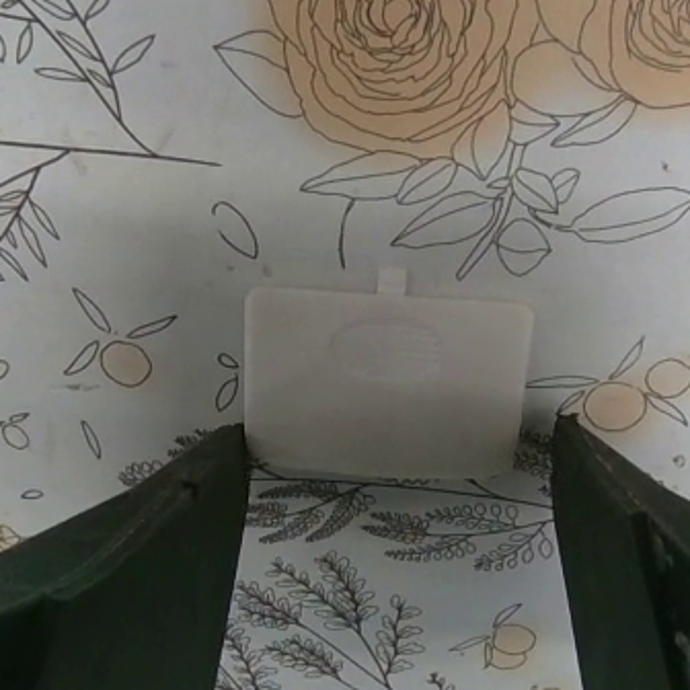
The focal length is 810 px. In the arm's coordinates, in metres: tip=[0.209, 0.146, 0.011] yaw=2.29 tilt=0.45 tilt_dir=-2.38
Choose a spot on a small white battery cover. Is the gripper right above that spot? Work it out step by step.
Small white battery cover: pixel (387, 382)
Where the gripper would land: (399, 443)
Error right in the image ≈ -0.002 m
Error up in the image ≈ 0.013 m
Image right, in the arm's axes = (cos(yaw), sin(yaw)) = (cos(2.29), sin(2.29)) = (-0.659, 0.752)
Image up, in the arm's axes = (-sin(yaw), cos(yaw)) = (-0.752, -0.659)
Move = error right * image right + error up * image up = -0.002 * (-0.659, 0.752) + 0.013 * (-0.752, -0.659) = (-0.008, -0.010) m
New position = tip + move = (0.209, 0.146) + (-0.008, -0.010) = (0.201, 0.136) m
Distance to move = sqrt((-0.008)^2 + (-0.010)^2) = 0.013 m
Lined up (within 0.02 m)? 0.013 < 0.02, so yes
